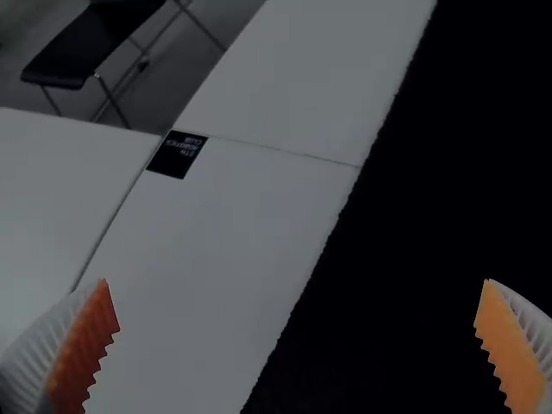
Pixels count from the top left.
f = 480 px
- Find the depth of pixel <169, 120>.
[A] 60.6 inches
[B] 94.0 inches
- [A] 60.6 inches
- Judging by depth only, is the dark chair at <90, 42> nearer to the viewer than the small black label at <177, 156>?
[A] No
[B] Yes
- [A] No
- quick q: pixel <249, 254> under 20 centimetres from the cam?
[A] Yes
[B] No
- [B] No
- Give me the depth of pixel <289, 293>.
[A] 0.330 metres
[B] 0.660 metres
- [A] 0.330 metres
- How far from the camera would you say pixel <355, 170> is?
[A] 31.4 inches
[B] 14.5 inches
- [B] 14.5 inches
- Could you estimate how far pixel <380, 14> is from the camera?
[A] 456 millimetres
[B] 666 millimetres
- [A] 456 millimetres
